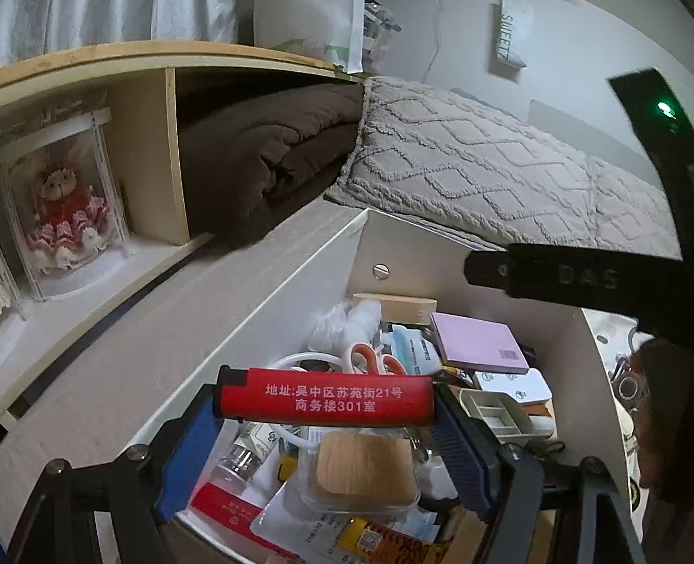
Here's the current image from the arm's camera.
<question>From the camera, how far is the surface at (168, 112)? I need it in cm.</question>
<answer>28.8</answer>
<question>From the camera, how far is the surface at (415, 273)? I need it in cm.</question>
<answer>33.7</answer>
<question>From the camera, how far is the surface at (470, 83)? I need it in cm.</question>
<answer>95.2</answer>
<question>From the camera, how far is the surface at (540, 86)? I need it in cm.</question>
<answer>84.2</answer>
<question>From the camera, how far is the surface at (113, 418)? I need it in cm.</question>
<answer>20.0</answer>
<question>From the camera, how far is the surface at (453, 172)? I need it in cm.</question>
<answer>63.3</answer>
